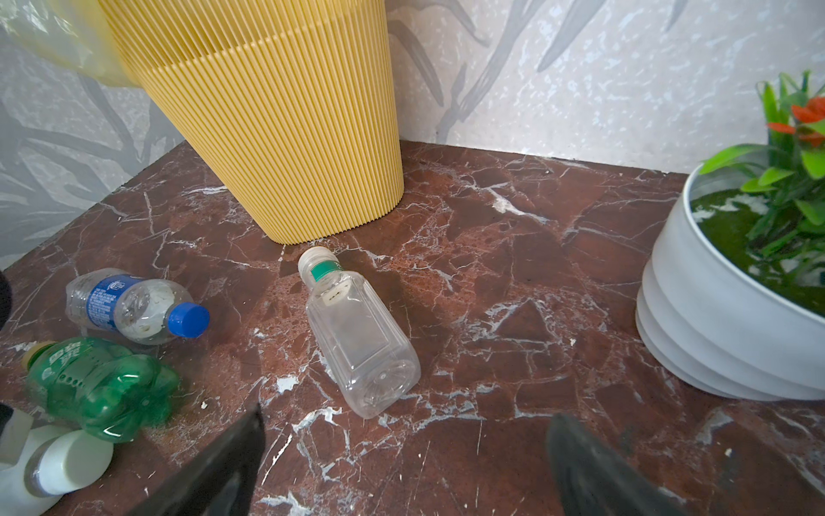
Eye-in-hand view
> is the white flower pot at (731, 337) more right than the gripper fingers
Yep
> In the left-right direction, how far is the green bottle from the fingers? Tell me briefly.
Should be 23.6 cm left.
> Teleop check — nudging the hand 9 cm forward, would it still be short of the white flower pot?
Nope
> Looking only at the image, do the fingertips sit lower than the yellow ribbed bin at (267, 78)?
Yep.
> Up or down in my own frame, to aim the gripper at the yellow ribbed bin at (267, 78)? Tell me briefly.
It's up in the gripper's frame.
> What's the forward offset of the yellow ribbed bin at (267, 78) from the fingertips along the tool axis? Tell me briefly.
19.8 cm.
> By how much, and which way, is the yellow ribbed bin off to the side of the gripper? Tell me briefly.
My estimate is 10.0 cm left.
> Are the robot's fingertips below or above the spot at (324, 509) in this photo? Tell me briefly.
The robot's fingertips appear above the spot at (324, 509) in the photo.
